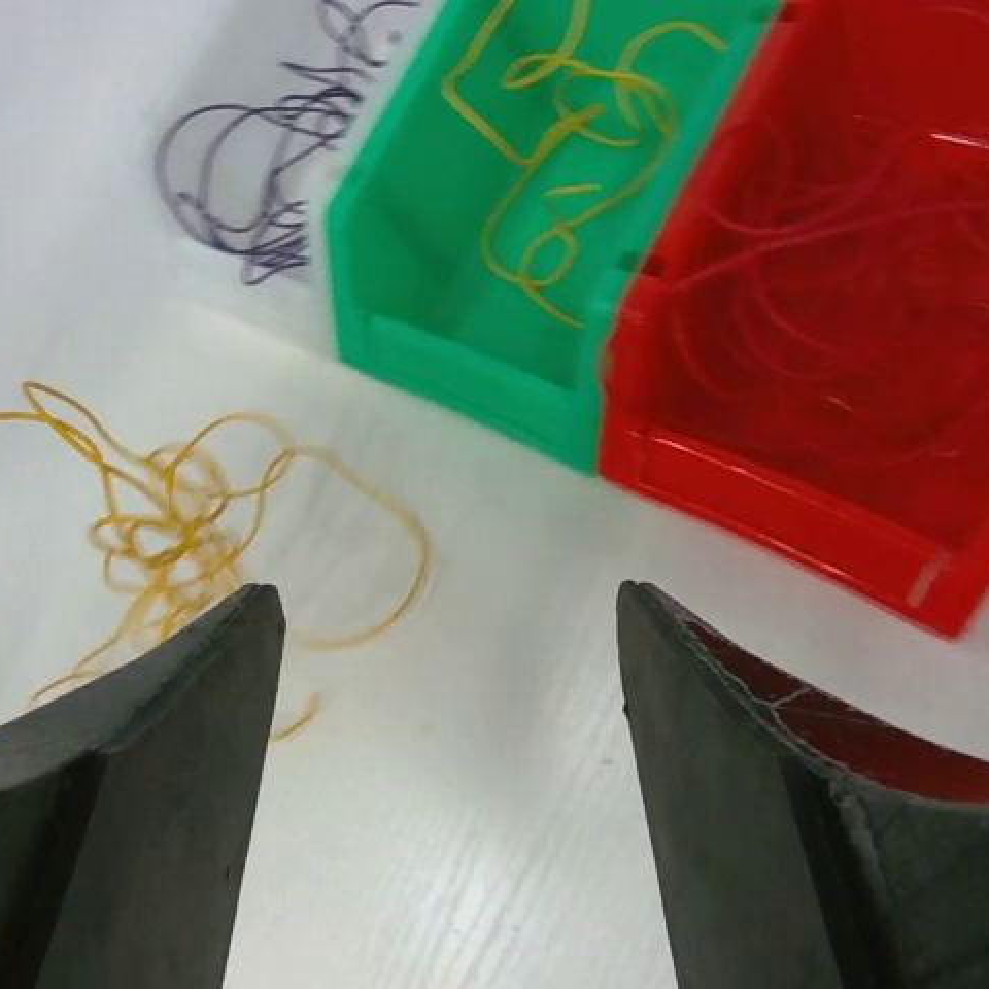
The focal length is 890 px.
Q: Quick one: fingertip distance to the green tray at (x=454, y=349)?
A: 7.3 inches.
